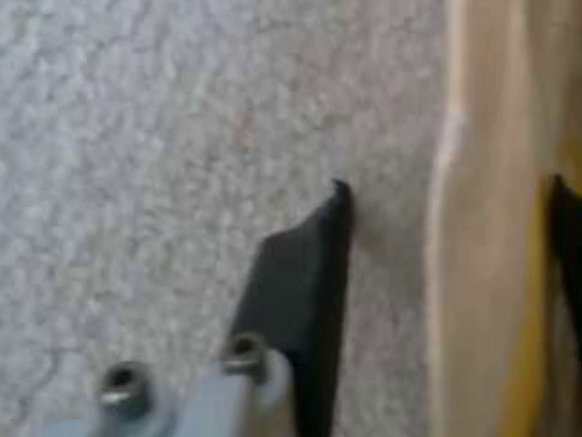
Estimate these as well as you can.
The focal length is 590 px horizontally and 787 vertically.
<question>Range to pixel (569,415) in mm? Tell me briefly.</question>
<answer>Around 113 millimetres.</answer>
<question>the depth at pixel (226,145) in mm? Tell me briefly.</question>
<answer>Looks like 132 millimetres.</answer>
<question>I'd like to know the distance between pixel (565,407) and pixel (215,146). Report lengths in mm. Tell me briefly.</question>
<answer>Estimated: 86 millimetres.</answer>
<question>What depth would a depth sensor at the camera report for pixel (215,146) in mm? Tell me briefly.</question>
<answer>132 millimetres.</answer>
<question>Could you estimate how far pixel (410,355) is from the camera in mm? Tell me briefly.</question>
<answer>Pixel (410,355) sits about 123 millimetres away.</answer>
<question>What's the distance to pixel (70,170) from the camera position in mm? Tell me briefly.</question>
<answer>It's roughly 136 millimetres from the lens.</answer>
<question>Depth-wise, which is further back, pixel (254,330) or pixel (565,407)? Tell me briefly.</question>
<answer>My answer is pixel (565,407).</answer>
